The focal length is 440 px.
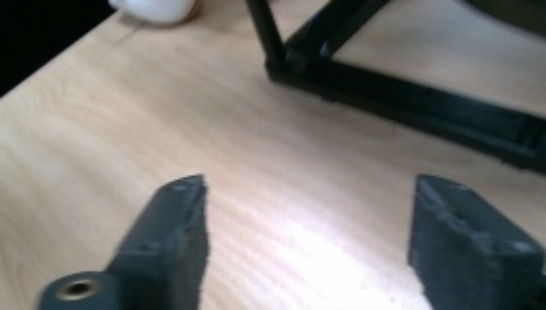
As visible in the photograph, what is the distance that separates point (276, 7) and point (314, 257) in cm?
27.9

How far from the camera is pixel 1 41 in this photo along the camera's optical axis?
57.0 cm

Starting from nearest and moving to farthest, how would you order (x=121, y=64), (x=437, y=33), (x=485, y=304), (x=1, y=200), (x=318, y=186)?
(x=485, y=304) → (x=318, y=186) → (x=437, y=33) → (x=1, y=200) → (x=121, y=64)

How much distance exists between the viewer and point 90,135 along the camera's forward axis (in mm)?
389

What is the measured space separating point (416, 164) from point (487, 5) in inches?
4.09

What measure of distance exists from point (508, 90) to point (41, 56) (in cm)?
57.8

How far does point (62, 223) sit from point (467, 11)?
338 millimetres

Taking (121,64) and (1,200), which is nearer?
(1,200)

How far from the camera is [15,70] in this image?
1.937 ft

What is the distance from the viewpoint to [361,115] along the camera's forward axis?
29.7 cm

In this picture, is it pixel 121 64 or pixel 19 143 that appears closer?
pixel 19 143

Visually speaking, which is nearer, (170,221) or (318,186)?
(170,221)

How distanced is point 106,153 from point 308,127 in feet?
0.562

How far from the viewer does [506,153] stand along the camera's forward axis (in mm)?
233

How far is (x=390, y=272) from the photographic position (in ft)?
0.708

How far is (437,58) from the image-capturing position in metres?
0.311

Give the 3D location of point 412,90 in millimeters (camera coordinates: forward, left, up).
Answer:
(279, -87, 40)

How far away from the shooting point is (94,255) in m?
0.290

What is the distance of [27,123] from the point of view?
44.3 cm

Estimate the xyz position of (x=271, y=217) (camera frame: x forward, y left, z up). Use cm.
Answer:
(26.3, 0.1, -3.7)

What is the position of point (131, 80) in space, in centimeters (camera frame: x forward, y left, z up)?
(43.2, 13.6, 7.1)

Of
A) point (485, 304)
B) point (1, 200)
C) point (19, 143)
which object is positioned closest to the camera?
point (485, 304)
